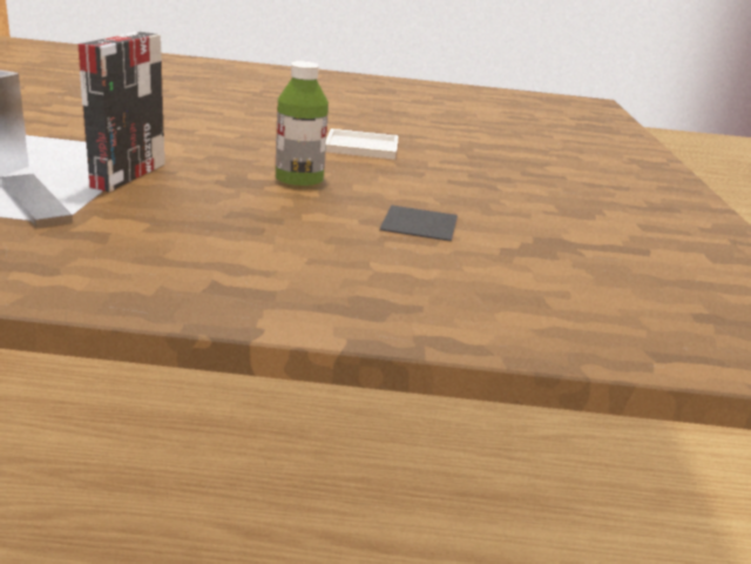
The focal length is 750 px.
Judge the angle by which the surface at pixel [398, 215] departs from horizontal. approx. 0°
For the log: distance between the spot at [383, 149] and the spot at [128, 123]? approx. 33.2 centimeters
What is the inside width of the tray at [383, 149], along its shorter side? approx. 7.0 centimeters
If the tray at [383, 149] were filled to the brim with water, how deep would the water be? approx. 0.8 centimeters
